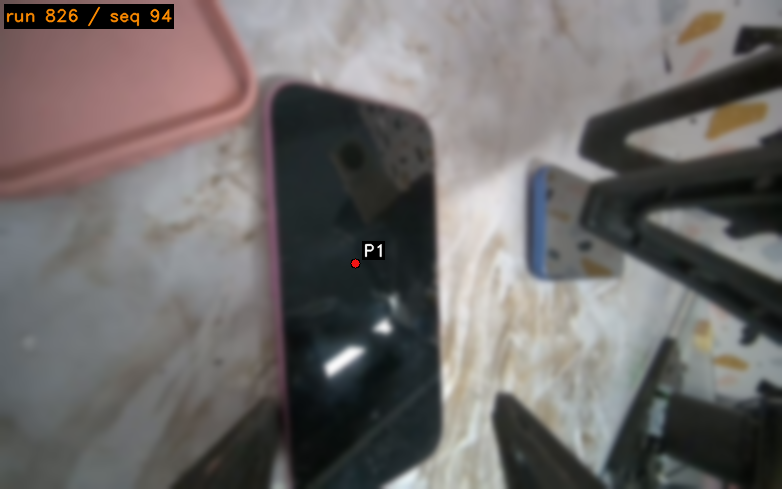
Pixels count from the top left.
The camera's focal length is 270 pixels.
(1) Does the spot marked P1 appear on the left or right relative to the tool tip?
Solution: Left
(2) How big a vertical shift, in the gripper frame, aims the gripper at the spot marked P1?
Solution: 1.4 inches up
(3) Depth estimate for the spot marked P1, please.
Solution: Approximately 4.3 inches
